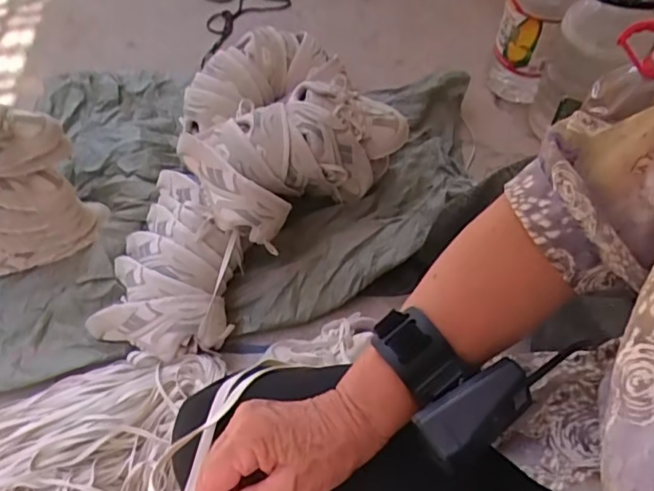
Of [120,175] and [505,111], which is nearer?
[120,175]

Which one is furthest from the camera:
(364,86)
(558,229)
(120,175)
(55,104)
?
(364,86)

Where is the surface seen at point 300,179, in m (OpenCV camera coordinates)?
(-0.045, -0.112, 0.944)

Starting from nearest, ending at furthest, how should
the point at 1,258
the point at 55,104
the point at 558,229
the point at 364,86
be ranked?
the point at 558,229
the point at 1,258
the point at 55,104
the point at 364,86

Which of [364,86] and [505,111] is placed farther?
[364,86]

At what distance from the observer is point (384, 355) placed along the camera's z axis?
1.092 feet

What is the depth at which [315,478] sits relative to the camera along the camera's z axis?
1.052ft

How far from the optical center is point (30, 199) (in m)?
0.959

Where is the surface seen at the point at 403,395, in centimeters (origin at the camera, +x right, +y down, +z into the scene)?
(4.5, 9.0, 33.0)

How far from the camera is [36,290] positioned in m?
1.007

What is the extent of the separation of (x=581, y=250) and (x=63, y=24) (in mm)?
1632

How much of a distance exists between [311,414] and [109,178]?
929 millimetres

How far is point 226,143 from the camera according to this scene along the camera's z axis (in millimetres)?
885

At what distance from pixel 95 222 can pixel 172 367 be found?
0.411m

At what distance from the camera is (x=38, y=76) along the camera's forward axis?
1.421 meters

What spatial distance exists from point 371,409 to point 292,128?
653 millimetres

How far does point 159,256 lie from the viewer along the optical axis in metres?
0.879

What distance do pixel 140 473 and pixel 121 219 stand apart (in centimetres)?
49.8

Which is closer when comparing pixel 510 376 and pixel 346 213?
pixel 510 376

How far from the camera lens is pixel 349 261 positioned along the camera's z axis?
36.78 inches

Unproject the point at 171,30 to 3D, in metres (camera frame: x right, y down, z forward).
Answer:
(-0.390, -0.538, 1.389)

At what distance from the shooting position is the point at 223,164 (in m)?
0.847

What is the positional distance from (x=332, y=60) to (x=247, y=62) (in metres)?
0.209
